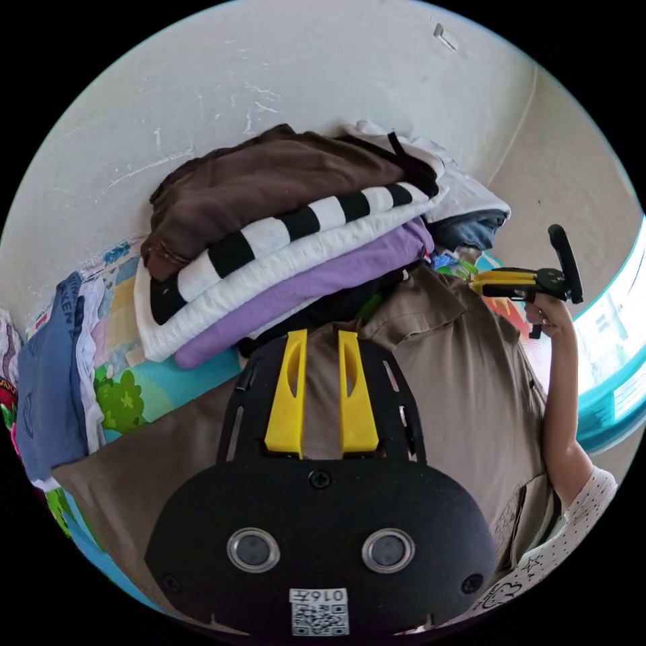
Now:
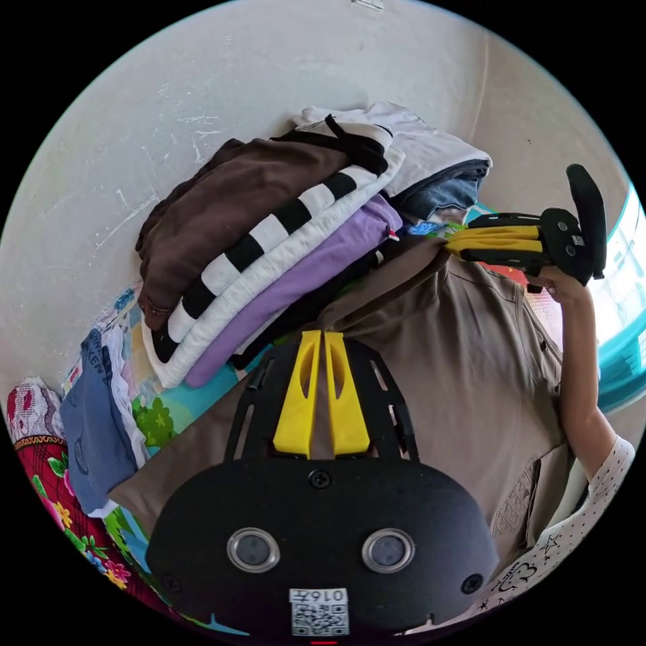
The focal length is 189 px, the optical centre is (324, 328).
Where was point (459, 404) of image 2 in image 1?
[466, 424]
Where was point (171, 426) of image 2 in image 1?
[140, 411]
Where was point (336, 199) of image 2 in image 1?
[393, 206]
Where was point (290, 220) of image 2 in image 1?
[350, 209]
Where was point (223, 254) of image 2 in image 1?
[273, 218]
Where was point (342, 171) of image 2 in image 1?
[399, 183]
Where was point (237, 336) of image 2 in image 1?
[260, 314]
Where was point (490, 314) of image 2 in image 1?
[492, 347]
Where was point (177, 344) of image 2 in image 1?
[184, 304]
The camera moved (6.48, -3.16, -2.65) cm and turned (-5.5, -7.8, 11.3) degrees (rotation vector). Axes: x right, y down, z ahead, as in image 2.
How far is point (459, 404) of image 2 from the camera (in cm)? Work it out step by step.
Match in image 1: (466, 424)
Lens distortion: too large to triangulate
Depth by eye ~ 21.2 cm
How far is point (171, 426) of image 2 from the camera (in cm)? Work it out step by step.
Match in image 1: (140, 411)
Lens distortion: too large to triangulate
Depth by eye ~ 21.9 cm
